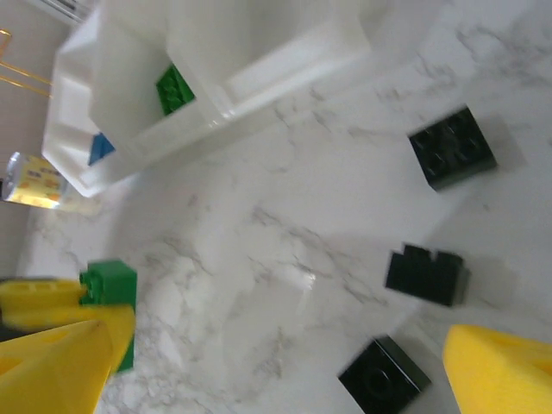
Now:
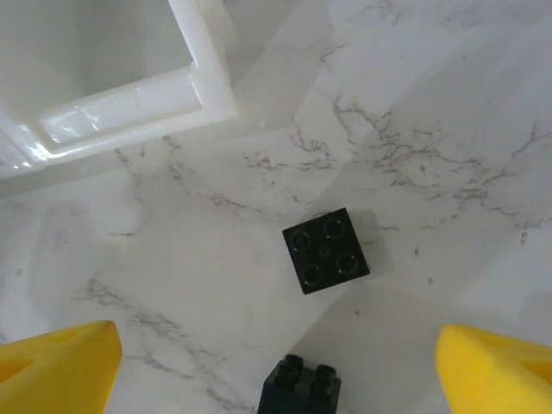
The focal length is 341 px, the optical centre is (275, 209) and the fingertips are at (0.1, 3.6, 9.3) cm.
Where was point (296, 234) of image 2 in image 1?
[420, 134]
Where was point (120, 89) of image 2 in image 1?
[279, 47]
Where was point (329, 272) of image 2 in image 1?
[452, 160]
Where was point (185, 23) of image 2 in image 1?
out of view
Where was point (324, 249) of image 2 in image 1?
[447, 142]
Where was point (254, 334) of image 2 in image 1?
[385, 235]
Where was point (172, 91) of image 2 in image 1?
[316, 42]
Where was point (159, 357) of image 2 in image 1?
[304, 261]
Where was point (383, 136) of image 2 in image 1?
[509, 46]
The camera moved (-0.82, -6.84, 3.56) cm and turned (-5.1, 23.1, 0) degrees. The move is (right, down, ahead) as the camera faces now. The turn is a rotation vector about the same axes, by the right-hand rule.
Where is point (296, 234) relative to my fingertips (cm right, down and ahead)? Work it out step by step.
In image 1: (420, 134)
Lens distortion: small
With the camera's turn undone = (420, 134) rotated by (5.1, -23.1, 0) degrees = (276, 109)
Parallax in y = 109 − 234 = -125 px
Pixels from centre = 109 − 209 = -100 px
Depth = (focal length × move down − pixels from centre × move ahead) ÷ parallax = (341 × (-6.84) − (-100) × 3.56) ÷ (-125) = (-2332.44 − (-356)) ÷ (-125) = -1976.44 ÷ (-125) = 15.8 cm
Right of the camera = (x − centre x) × depth ÷ focal length = (296 − 275) × 15.8 ÷ 341 = 1.0 cm
Down from the camera = (y − centre y) × depth ÷ focal length = (234 − 209) × 15.8 ÷ 341 = 1.2 cm
Offset = (right, down, depth) − fingertips = (1.0, 1.2, 15.8) − (0.1, 3.6, 9.3) = (0.9, -2.4, 6.5) cm
Would closing now pinch that exact spot? no
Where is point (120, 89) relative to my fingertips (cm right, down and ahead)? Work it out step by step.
In image 1: (279, 47)
Lens distortion: small
With the camera's turn undone = (279, 47) rotated by (5.1, -23.1, 0) degrees = (131, -8)
Parallax in y = -8 − 89 = -97 px
Pixels from centre = -8 − 209 = -217 px
Depth = (focal length × move down − pixels from centre × move ahead) ÷ parallax = (341 × (-6.84) − (-217) × 3.56) ÷ (-97) = (-2332.44 − (-772.52)) ÷ (-97) = -1559.92 ÷ (-97) = 16.1 cm
Right of the camera ≈ -7.4 cm
Down from the camera ≈ -5.8 cm
Offset = (right, down, depth) − fingertips = (-7.4, -5.8, 16.1) − (0.1, 3.6, 9.3) = (-7.5, -9.4, 6.8) cm
Would closing now pinch that exact spot? no
